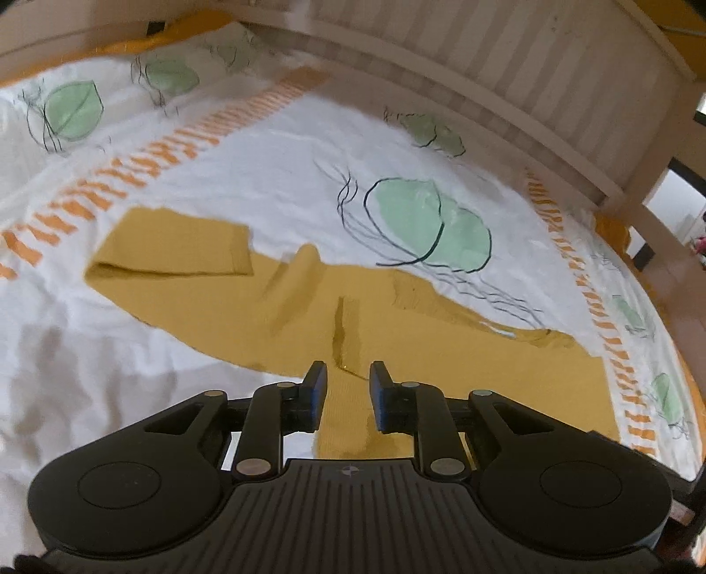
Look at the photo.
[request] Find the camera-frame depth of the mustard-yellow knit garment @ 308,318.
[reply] Around 28.4 centimeters.
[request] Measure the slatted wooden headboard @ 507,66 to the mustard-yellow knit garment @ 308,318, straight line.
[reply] Around 119.0 centimeters.
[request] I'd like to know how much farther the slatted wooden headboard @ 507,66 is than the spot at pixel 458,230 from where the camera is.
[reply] Around 33.9 centimeters.
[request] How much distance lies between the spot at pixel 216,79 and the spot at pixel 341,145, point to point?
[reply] Around 36.7 centimeters.
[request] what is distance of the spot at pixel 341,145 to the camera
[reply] Around 61.4 centimeters.
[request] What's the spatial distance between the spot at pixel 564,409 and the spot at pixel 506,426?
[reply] Around 33.2 centimeters.
